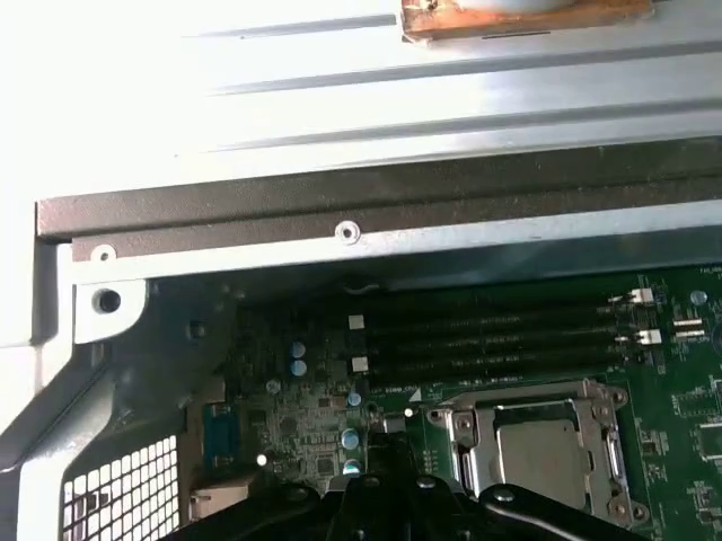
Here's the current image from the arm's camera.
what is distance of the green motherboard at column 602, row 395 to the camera About 8.8 inches.
